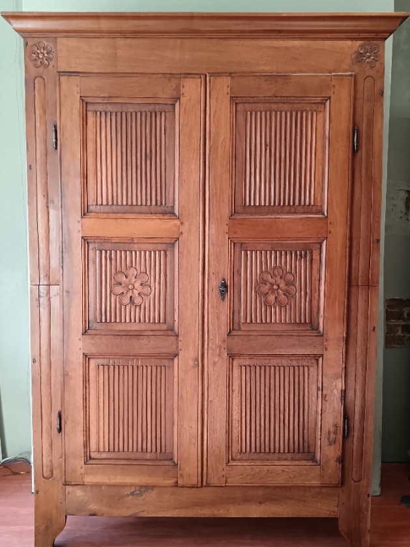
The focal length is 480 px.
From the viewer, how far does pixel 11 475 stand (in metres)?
2.86

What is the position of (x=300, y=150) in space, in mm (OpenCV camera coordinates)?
(402, -517, 2038)

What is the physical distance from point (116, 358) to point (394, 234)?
1869 millimetres

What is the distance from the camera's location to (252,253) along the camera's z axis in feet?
6.80

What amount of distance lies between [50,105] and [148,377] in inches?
48.3

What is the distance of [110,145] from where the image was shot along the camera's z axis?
2050 mm

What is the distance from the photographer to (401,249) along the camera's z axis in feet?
9.74

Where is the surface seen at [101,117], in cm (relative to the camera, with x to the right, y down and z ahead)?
(-44, -66, 204)

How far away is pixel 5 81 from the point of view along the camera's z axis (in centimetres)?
285

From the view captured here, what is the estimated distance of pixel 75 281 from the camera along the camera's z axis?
208cm

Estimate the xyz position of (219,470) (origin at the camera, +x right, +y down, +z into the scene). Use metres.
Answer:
(0.06, 0.86, 2.11)

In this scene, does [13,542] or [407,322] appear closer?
[13,542]

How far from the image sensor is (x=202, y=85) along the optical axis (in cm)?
200

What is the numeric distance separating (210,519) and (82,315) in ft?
4.17

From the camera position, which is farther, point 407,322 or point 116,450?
point 407,322

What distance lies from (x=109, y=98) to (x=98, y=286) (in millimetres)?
791

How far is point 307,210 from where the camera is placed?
2063 millimetres

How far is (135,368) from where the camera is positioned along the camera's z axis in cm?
211

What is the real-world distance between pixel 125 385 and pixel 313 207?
1123 mm

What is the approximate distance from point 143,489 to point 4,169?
1.99 meters

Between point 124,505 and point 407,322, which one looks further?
point 407,322
